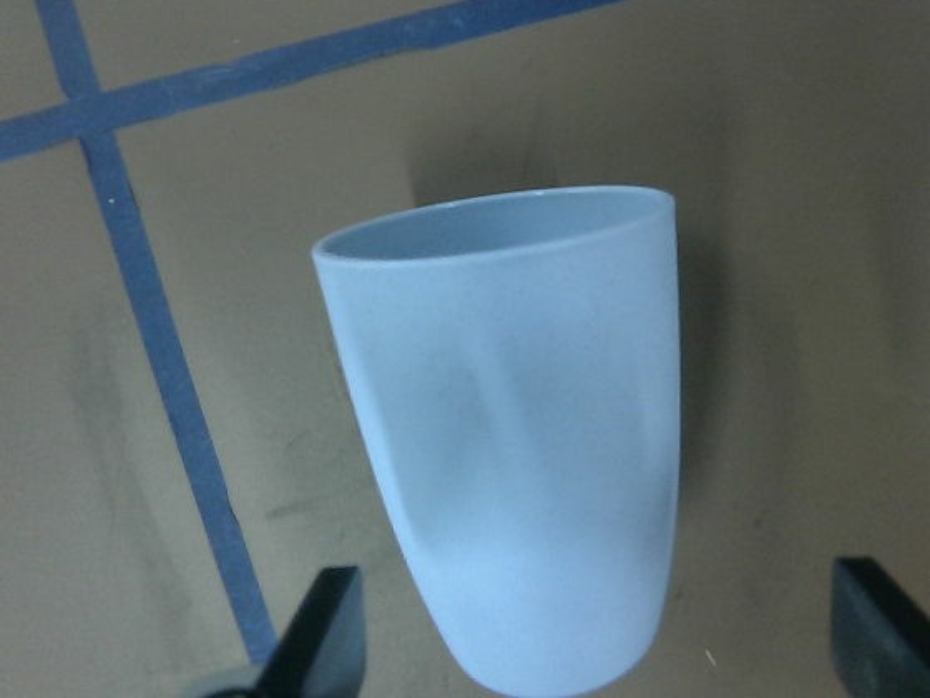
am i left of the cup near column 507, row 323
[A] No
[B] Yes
A
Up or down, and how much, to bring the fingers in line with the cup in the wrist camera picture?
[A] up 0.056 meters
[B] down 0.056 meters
A
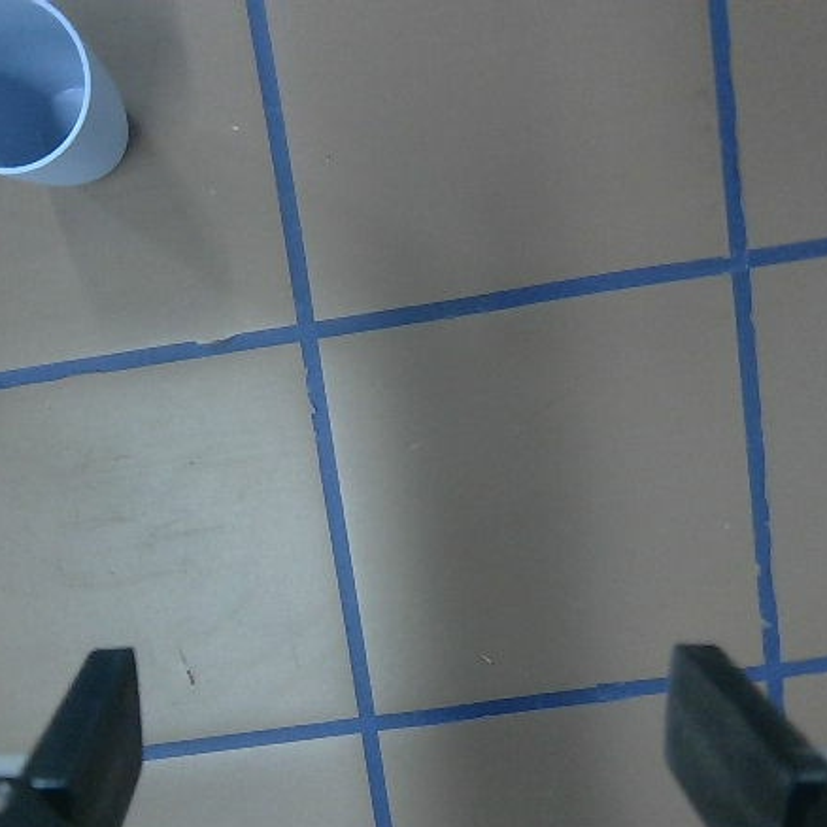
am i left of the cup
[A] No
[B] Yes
A
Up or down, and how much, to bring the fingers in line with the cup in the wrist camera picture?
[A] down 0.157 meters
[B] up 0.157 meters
B
